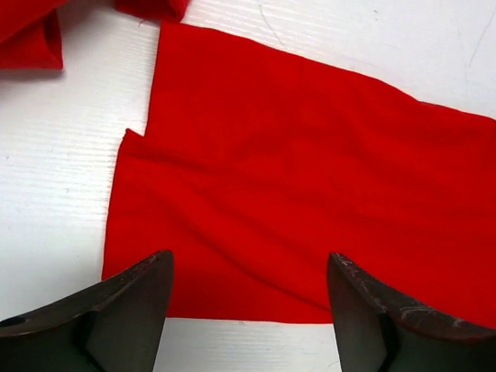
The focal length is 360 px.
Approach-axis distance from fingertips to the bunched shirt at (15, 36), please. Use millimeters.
126mm
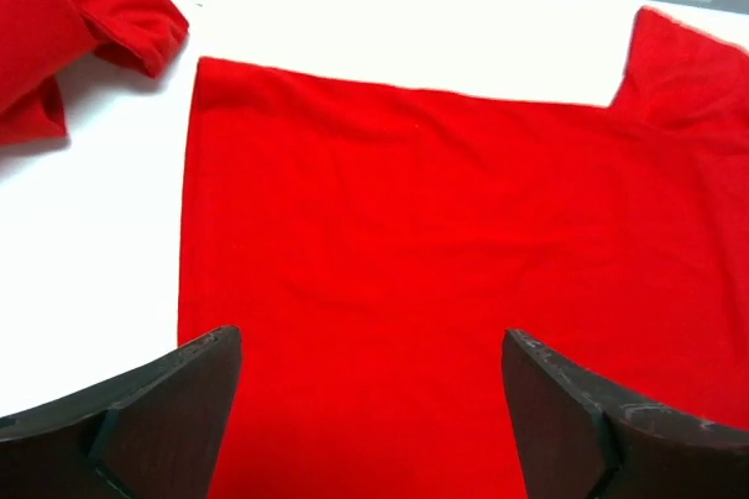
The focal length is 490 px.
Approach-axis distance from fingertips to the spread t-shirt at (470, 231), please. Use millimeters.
194mm
